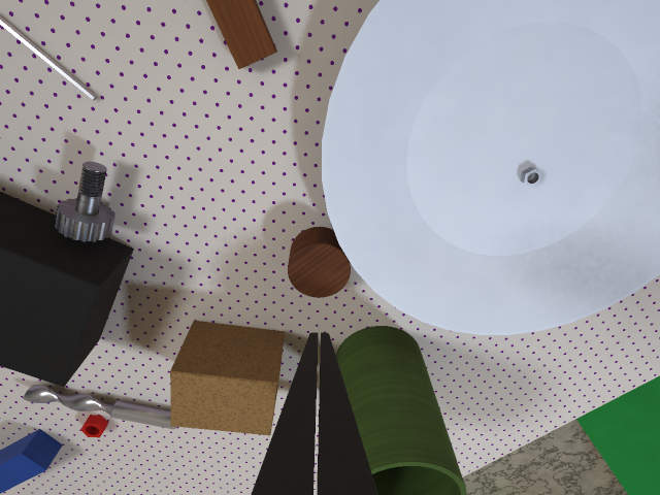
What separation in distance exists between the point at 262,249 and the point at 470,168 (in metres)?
0.14

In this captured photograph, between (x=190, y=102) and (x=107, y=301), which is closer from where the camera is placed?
(x=190, y=102)

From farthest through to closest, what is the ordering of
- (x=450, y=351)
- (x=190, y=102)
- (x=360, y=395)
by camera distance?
1. (x=450, y=351)
2. (x=360, y=395)
3. (x=190, y=102)

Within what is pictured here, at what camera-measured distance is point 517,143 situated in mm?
228

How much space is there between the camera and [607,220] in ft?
0.81

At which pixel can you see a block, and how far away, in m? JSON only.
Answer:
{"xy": [242, 30], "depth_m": 0.192}

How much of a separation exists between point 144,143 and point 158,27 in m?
0.06

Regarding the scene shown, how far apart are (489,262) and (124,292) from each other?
0.24 m

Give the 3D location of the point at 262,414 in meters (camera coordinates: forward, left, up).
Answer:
(0.256, 0.043, -0.107)

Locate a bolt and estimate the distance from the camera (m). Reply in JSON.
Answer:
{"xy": [87, 208], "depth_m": 0.223}

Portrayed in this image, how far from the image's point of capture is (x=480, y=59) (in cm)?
20.8

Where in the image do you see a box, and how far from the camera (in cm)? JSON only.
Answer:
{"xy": [226, 378], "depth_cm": 24.1}

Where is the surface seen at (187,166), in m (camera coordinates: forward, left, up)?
(0.234, 0.084, 0.047)

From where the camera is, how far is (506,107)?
219mm

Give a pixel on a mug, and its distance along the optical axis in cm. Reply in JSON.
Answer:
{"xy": [398, 414], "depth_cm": 22.0}

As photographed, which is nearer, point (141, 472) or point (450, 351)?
point (450, 351)

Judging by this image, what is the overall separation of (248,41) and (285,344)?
0.20m

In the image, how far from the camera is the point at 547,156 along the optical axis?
23.1 centimetres

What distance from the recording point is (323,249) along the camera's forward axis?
23.3 centimetres

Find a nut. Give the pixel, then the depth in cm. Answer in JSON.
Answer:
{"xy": [534, 179], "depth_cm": 23.5}

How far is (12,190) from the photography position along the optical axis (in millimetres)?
238

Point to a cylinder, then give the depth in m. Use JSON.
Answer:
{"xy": [318, 263], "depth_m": 0.237}

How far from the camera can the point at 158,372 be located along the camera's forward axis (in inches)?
12.00
